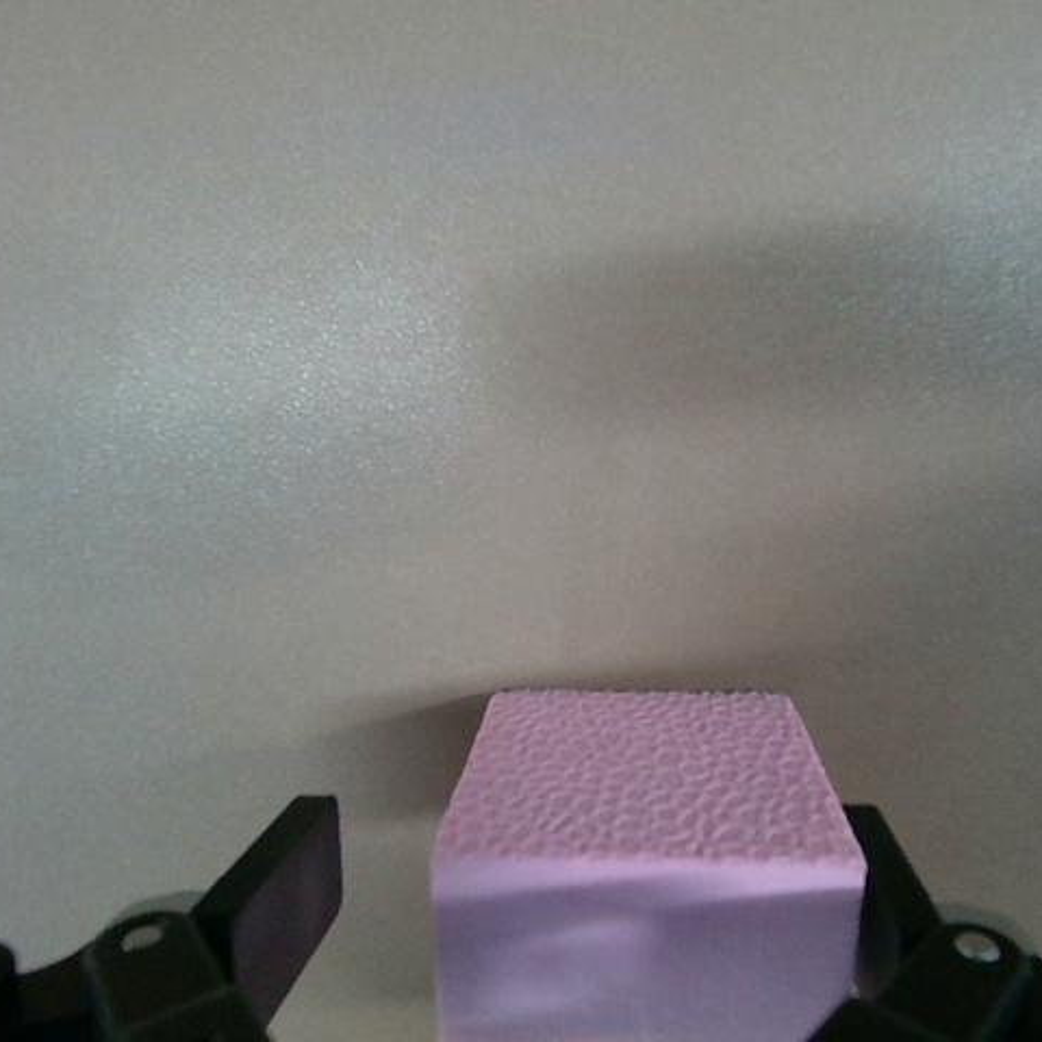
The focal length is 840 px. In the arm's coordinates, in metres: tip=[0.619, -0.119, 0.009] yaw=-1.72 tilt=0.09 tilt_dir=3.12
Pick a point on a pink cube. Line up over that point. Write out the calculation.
Pink cube: pixel (645, 858)
Spot straight below the gripper: (587, 848)
Error right in the picture ~ 0.011 m
Error up in the picture ~ 0.026 m
Picture right, in the arm's axes = (cos(yaw), sin(yaw)) = (cos(-1.72), sin(-1.72)) = (-0.149, -0.989)
Picture up, in the arm's axes = (-sin(yaw), cos(yaw)) = (0.989, -0.149)
Move = error right * picture right + error up * picture up = 0.011 * (-0.149, -0.989) + 0.026 * (0.989, -0.149) = (0.024, -0.015) m
New position = tip + move = (0.619, -0.119) + (0.024, -0.015) = (0.643, -0.134) m
Length of the move = sqrt(0.024**2 + (-0.015)**2) = 0.028 m
Lined up before moving (within 0.02 m)? 0.028 >= 0.02, so no
